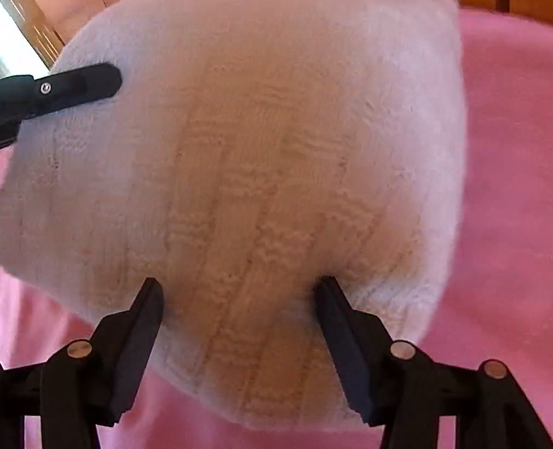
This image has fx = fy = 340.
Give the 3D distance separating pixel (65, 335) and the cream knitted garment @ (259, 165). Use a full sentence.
Taking depth into account, pixel (65, 335) and the cream knitted garment @ (259, 165) are 0.194 meters apart.

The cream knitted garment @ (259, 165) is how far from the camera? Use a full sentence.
The camera sees the cream knitted garment @ (259, 165) at a depth of 0.118 meters.

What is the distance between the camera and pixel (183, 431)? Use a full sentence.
The distance from the camera to pixel (183, 431) is 0.142 meters.

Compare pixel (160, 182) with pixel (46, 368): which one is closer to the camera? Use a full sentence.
Between pixel (160, 182) and pixel (46, 368), the one more in the foreground is pixel (46, 368).

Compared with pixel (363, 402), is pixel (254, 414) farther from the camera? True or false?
True

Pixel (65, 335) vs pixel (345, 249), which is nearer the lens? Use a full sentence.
Between pixel (65, 335) and pixel (345, 249), the one that comes first in depth is pixel (345, 249).

